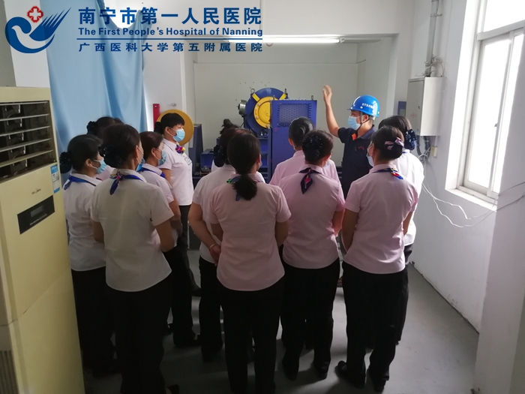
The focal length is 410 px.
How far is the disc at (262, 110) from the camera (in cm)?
490.0
